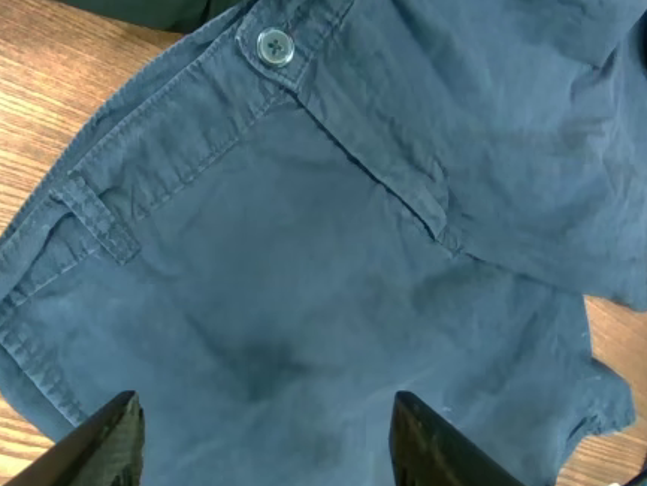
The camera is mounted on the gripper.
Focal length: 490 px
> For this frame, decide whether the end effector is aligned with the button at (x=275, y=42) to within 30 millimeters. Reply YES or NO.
NO
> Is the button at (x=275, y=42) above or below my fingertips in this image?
above
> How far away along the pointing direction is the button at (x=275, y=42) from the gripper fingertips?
16.8 centimeters
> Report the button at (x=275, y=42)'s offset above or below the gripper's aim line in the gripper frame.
5.7 centimeters up
